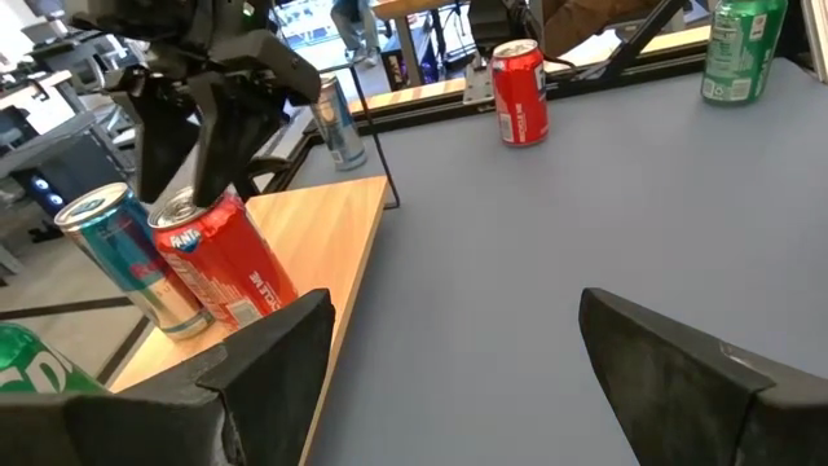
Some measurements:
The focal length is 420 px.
Along where the gripper points, the separation between its tips and the blue-and-silver Red Bull can at 101,220 is 185 mm.
The lateral shift required before the jaws line up with the blue-and-silver Red Bull can at 101,220 is 237 mm to the left.
